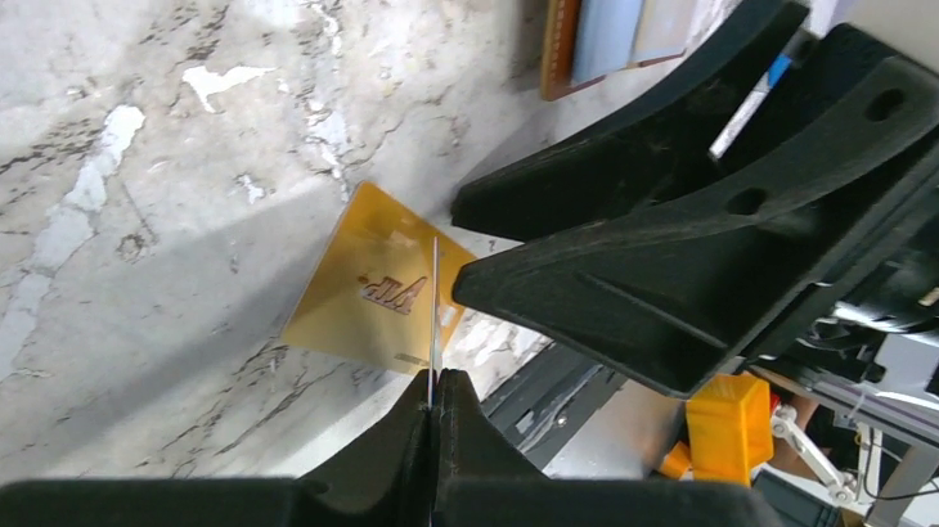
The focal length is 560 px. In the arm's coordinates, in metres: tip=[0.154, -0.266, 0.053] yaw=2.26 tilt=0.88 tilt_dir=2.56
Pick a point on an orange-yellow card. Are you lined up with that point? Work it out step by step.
Orange-yellow card: pixel (363, 316)
Where the gripper would land if lowered straight down: (326, 312)
Gap right in the image: about 0.014 m
Gap up in the image: about -0.010 m
Image right, in the arm's axes = (cos(yaw), sin(yaw)) = (cos(2.26), sin(2.26)) = (-0.636, 0.772)
Image up, in the arm's axes = (-sin(yaw), cos(yaw)) = (-0.772, -0.636)
Move = gap right * image right + gap up * image up = 0.014 * (-0.636, 0.772) + (-0.010) * (-0.772, -0.636) = (-0.001, 0.017) m
New position = tip + move = (0.154, -0.266) + (-0.001, 0.017) = (0.153, -0.249) m
Length of the move = sqrt((-0.001)^2 + 0.017^2) = 0.017 m
Lined up (within 0.02 m)? 0.017 < 0.02, so yes
